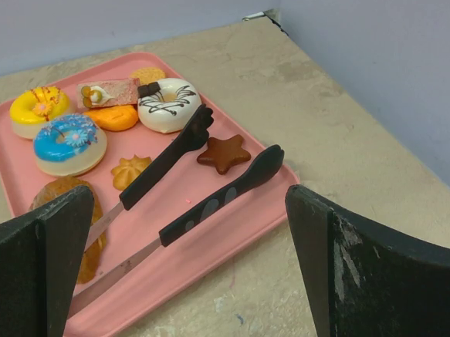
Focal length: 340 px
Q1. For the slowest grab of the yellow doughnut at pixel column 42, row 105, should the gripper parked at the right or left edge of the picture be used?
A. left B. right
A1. B

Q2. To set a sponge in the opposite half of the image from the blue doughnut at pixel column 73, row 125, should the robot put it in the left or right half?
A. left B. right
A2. B

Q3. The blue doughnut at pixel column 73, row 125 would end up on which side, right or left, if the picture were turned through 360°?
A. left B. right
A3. A

